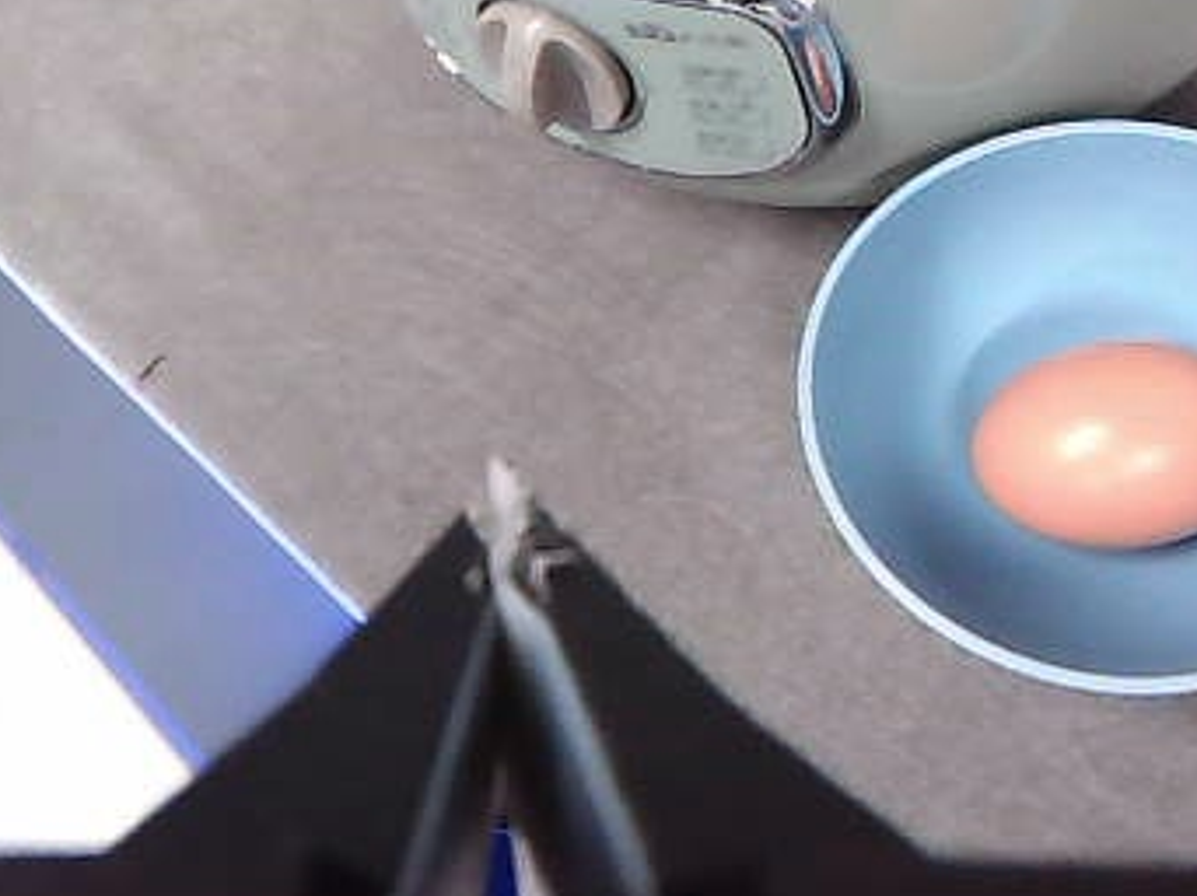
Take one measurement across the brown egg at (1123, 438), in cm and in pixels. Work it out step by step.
Actual size ≈ 4.2 cm
Edge pixels: (1123, 344), (1123, 547)
Size in pixels = 547 − 344 = 203 px
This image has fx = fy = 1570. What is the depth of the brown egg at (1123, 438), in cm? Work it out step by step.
Depth = focal length × actual size / size in pixels = 1570 × 4.2 / 203 = 32.5 cm
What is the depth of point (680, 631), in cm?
37.1
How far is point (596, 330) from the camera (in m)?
0.413
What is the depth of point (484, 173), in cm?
44.6
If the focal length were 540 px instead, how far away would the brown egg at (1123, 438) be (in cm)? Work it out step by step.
Depth = focal length × actual size / size in pixels = 540 × 4.2 / 203 = 11.2 cm
